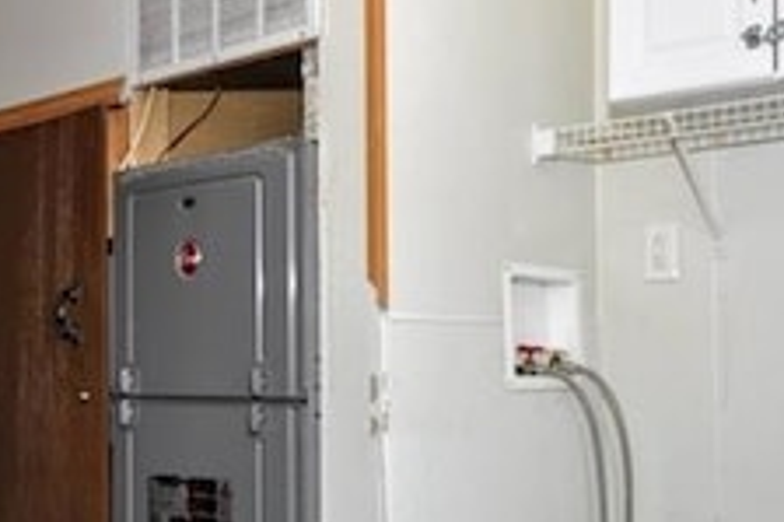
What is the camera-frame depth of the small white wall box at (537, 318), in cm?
236.5
